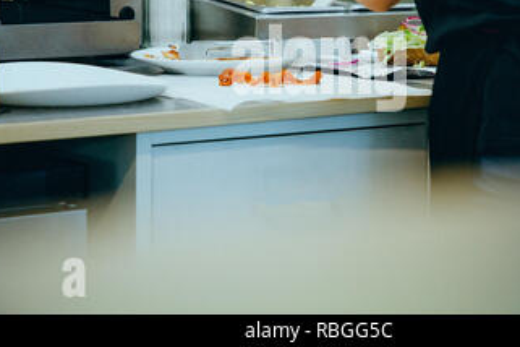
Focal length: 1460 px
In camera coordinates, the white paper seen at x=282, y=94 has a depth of 213 centimetres.
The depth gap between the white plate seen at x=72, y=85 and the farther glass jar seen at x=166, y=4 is 58 centimetres.
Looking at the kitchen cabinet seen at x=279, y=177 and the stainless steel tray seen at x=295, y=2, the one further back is the stainless steel tray.
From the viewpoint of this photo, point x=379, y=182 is 222 centimetres away.
